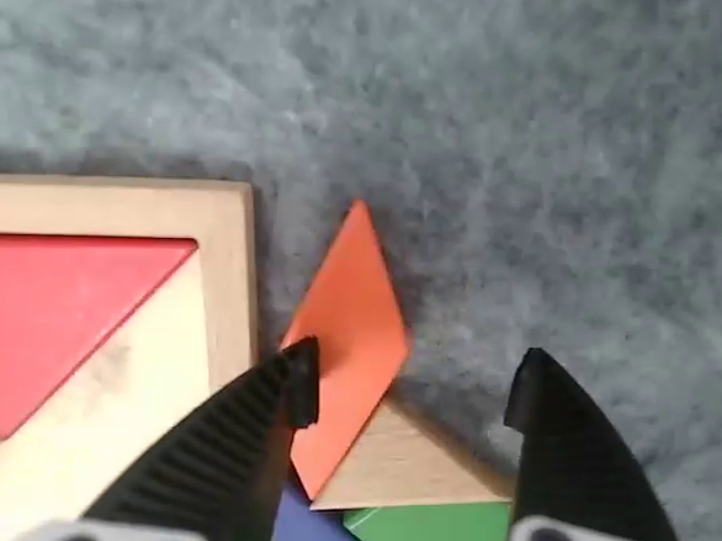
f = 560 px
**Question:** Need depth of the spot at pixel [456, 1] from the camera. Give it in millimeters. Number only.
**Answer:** 100

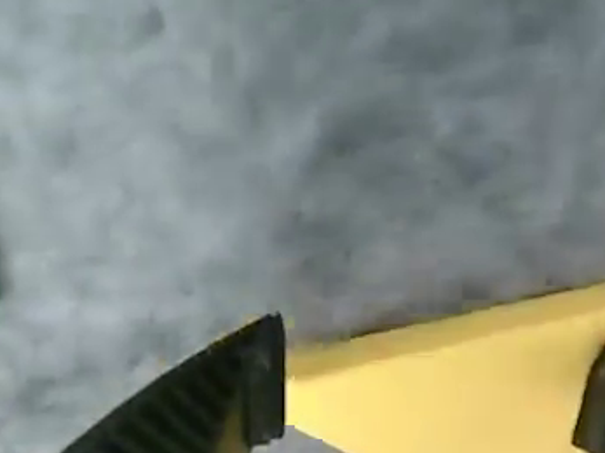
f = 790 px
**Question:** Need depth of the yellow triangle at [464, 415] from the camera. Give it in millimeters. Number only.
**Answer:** 128

